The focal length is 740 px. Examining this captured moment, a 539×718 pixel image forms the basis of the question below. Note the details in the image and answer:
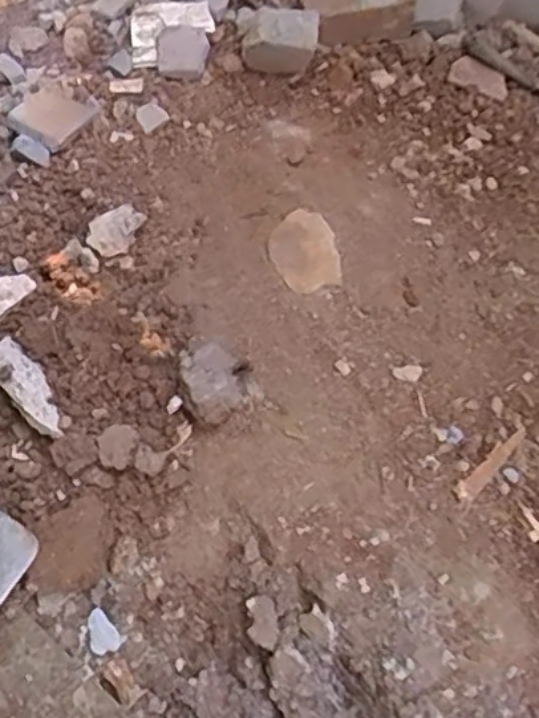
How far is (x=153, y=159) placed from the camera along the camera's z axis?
4.068 ft

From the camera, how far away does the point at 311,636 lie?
913 millimetres

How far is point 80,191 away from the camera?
46.64 inches

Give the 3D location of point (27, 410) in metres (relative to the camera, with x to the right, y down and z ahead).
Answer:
(-0.316, 0.067, 0.928)

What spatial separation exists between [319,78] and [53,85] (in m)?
0.484

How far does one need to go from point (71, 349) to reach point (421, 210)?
597 millimetres

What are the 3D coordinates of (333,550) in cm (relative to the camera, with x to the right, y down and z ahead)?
(7.1, 22.7, 91.0)

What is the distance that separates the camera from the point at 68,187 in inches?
46.79

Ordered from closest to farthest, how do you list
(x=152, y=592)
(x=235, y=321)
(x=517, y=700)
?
(x=517, y=700) < (x=152, y=592) < (x=235, y=321)

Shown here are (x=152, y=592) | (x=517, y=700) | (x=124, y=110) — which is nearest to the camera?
(x=517, y=700)

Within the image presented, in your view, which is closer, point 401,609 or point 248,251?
point 401,609

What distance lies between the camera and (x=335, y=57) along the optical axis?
1397 millimetres

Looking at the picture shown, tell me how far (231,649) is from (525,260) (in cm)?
72.3

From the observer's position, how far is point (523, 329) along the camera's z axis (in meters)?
1.134

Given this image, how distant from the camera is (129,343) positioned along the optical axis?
0.983m

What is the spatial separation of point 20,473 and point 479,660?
23.71 inches

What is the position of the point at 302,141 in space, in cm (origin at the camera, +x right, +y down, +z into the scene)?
(4.9, -36.9, 126.9)

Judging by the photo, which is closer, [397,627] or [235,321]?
[397,627]

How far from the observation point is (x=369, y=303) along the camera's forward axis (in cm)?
108.7

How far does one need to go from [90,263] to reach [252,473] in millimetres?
408

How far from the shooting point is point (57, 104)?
1250 mm

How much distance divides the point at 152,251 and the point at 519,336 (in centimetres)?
55.1

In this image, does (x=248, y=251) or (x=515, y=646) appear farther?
(x=248, y=251)
